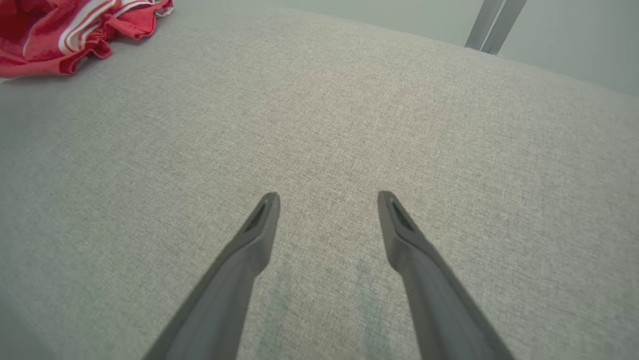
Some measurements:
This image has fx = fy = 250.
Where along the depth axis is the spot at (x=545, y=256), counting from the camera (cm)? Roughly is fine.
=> Approximately 15 centimetres.
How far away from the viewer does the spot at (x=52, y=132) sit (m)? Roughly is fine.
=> Approximately 0.24 metres.
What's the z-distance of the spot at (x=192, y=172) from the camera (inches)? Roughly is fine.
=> Approximately 8 inches.
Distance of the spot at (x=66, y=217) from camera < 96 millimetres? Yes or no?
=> No.
